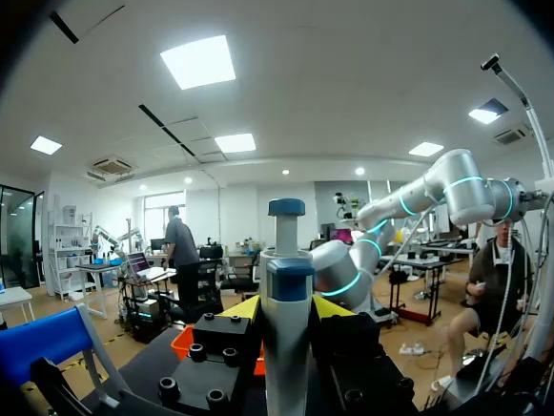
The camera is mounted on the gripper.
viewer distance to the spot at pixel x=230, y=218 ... 17.2 ft
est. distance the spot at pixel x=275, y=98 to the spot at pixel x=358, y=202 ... 5.2 ft
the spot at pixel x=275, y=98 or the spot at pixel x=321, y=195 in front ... The spot at pixel x=275, y=98
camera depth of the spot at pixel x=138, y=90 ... 4.8 ft
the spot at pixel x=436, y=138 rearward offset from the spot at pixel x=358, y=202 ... 1.4 ft
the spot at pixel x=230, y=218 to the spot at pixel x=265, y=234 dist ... 3.4 ft
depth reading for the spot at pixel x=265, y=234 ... 17.2 ft
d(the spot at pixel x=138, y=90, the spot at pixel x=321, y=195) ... 16.3 ft
